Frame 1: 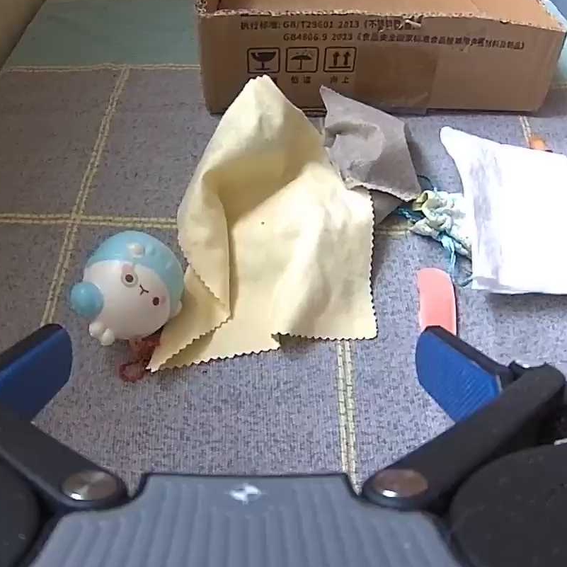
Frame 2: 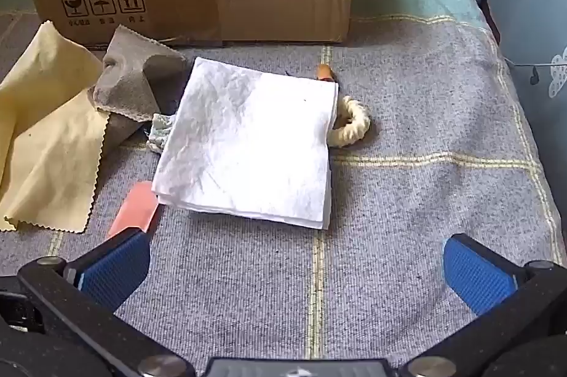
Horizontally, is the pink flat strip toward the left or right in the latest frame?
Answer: Left
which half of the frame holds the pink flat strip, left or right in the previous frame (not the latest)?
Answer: Right
